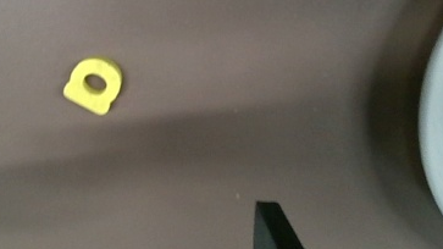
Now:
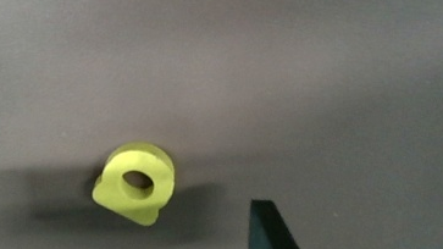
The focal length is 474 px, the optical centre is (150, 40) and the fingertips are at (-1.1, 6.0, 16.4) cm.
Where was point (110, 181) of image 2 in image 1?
[76, 81]
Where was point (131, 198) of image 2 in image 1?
[91, 94]
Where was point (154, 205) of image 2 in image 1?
[106, 100]
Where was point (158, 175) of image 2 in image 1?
[109, 77]
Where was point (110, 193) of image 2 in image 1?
[76, 90]
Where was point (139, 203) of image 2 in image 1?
[96, 97]
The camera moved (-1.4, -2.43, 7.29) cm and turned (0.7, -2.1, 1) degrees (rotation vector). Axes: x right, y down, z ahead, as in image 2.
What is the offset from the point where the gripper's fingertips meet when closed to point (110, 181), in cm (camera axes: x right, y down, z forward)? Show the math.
Same point in image 1: (76, 81)
Lens distortion: small
With the camera's turn undone = (76, 81) rotated by (-0.7, 2.1, -1) degrees = (94, 88)
Disparity in y = 88 - 181 = -93 px
Pixels from centre = 88 - 40 = 48 px
Depth = (focal length * move down - pixels from centre * move ahead) / disparity = (474 * (-2.43) - 48 * 7.29) / (-93) = (-1151.82 - 349.92) / (-93) = -1501.74 / (-93) = 16.1 cm
Right of the camera = (x - centre x) * depth / focal length = (110 - 150) * 16.1 / 474 = -1.4 cm
Down from the camera = (y - centre y) * depth / focal length = (181 - 40) * 16.1 / 474 = 4.8 cm
Offset = (right, down, depth) - fingertips = (-1.4, 4.8, 16.1) - (-1.1, 6.0, 16.4) = (-0.3, -1.2, -0.3) cm
If I closed now, would that point be between the fingertips? maybe
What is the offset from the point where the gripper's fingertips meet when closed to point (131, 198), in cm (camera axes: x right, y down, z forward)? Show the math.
Same point in image 1: (91, 94)
Lens distortion: small
With the camera's turn undone = (91, 94) rotated by (-0.7, 2.1, -1) degrees = (109, 101)
Disparity in y = 101 - 198 = -97 px
Pixels from centre = 101 - 40 = 61 px
Depth = (focal length * move down - pixels from centre * move ahead) / disparity = (474 * (-2.43) - 61 * 7.29) / (-97) = (-1151.82 - 444.69) / (-97) = -1596.51 / (-97) = 16.5 cm
Right of the camera = (x - centre x) * depth / focal length = (131 - 150) * 16.5 / 474 = -0.7 cm
Down from the camera = (y - centre y) * depth / focal length = (198 - 40) * 16.5 / 474 = 5.5 cm
Offset = (right, down, depth) - fingertips = (-0.7, 5.5, 16.5) - (-1.1, 6.0, 16.4) = (0.4, -0.5, 0.1) cm
If I closed now, would that point be between the fingertips? yes
